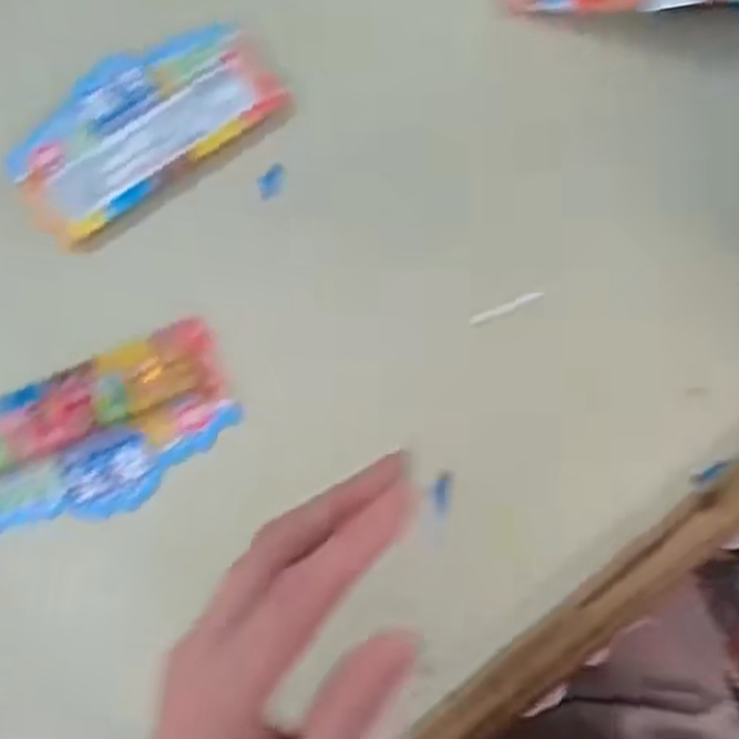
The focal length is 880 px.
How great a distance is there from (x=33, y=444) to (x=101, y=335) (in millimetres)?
138

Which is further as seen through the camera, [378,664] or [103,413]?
[103,413]

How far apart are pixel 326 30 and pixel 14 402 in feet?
1.182

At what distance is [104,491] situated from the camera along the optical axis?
1.435 feet

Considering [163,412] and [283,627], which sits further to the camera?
[163,412]

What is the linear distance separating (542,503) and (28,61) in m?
0.459

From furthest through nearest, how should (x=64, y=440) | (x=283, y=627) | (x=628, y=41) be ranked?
(x=628, y=41)
(x=64, y=440)
(x=283, y=627)

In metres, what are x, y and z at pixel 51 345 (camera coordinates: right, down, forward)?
(-0.193, -0.015, 0.525)

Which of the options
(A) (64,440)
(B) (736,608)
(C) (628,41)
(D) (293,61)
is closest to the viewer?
(A) (64,440)

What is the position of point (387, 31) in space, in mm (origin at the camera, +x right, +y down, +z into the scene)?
(13, -247, 651)

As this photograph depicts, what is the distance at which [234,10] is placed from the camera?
0.608 metres

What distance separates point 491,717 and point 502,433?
0.289 metres

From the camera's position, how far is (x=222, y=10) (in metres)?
0.605

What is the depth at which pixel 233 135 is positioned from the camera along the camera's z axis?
479 millimetres

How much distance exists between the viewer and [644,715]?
0.468 m

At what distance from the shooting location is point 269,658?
244 mm

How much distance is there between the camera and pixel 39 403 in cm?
43.7

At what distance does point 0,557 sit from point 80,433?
0.239ft

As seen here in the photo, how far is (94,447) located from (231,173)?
0.245m

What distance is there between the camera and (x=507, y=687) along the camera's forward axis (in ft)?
1.341

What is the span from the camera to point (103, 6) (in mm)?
550

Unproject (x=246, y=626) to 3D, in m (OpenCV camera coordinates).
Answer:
(-0.035, 0.073, 0.246)

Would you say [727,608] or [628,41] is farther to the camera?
[727,608]
